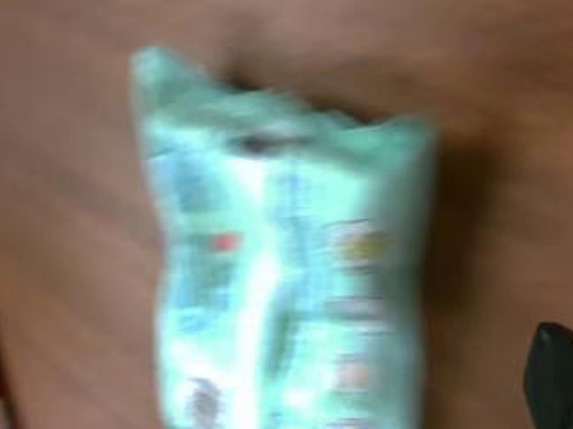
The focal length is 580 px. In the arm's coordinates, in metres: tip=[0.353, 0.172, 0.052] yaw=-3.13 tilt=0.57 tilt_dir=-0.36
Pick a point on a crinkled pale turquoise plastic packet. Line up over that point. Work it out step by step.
Crinkled pale turquoise plastic packet: pixel (292, 186)
Where the gripper would land: (338, 263)
Gap right in the picture ≈ -0.011 m
Gap up in the picture ≈ 0.017 m
Picture right, in the arm's axes = (cos(yaw), sin(yaw)) = (cos(-3.13), sin(-3.13)) = (-1.000, -0.012)
Picture up, in the arm's axes = (-sin(yaw), cos(yaw)) = (0.012, -1.000)
Move = gap right × picture right + gap up × picture up = -0.011 × (-1.000, -0.012) + 0.017 × (0.012, -1.000) = (0.011, -0.017) m
New position = tip + move = (0.353, 0.172) + (0.011, -0.017) = (0.364, 0.155) m
Length of the move = √(0.011² + (-0.017)²) = 0.02025 m
Lined up before the move (within 0.02 m)? 0.02025 ≥ 0.02, so no
